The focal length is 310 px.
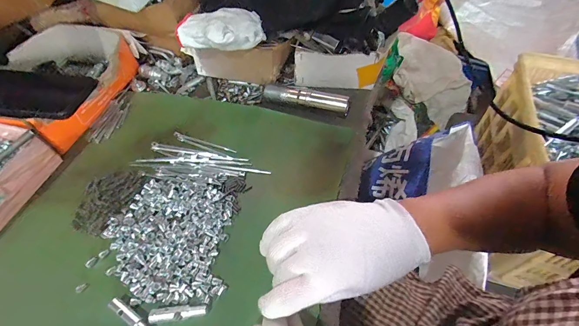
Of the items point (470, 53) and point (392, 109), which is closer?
point (392, 109)

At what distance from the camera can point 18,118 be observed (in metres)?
0.356

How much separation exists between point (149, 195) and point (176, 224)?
54mm

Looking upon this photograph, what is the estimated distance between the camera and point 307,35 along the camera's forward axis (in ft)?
1.482

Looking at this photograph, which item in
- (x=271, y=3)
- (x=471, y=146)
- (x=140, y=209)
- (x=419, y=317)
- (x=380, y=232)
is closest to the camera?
(x=380, y=232)

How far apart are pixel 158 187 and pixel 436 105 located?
91.5cm

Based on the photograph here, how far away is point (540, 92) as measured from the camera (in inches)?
28.53

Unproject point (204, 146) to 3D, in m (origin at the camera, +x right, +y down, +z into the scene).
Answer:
(-0.111, -0.022, 0.406)

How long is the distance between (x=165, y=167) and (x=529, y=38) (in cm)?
125.2

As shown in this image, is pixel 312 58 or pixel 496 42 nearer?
pixel 312 58

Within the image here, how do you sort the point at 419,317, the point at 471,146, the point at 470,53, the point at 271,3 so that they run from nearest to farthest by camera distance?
the point at 419,317 < the point at 271,3 < the point at 471,146 < the point at 470,53

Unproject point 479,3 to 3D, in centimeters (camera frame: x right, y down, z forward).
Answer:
(68.1, -57.2, 111.6)

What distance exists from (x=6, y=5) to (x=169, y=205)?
1.224 ft

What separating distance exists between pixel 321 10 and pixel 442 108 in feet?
2.293

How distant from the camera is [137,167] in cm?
39.0

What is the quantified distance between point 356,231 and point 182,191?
0.213 metres

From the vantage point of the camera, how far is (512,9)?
1.067 m

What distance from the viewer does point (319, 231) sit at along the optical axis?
23.8cm

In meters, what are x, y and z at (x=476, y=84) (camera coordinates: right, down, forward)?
(0.601, -0.251, 0.998)

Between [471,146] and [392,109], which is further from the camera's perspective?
[392,109]

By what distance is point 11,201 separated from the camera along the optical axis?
0.340m

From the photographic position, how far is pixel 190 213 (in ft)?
1.131

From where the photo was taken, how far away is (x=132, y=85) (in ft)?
1.551
